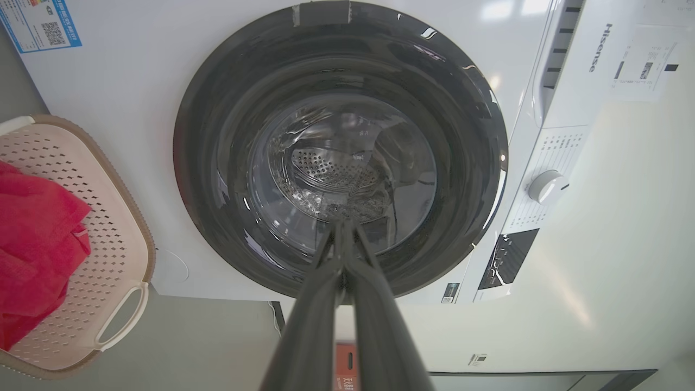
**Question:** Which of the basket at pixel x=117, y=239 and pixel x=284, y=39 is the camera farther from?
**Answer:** the basket at pixel x=117, y=239

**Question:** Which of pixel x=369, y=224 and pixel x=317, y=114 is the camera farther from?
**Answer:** pixel x=369, y=224

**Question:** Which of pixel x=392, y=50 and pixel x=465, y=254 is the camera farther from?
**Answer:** pixel x=465, y=254

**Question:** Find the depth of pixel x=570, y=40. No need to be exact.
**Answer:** about 15 in

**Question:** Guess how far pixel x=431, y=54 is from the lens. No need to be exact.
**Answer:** about 14 in

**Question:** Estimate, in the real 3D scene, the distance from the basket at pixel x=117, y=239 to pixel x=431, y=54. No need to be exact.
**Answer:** about 24 in

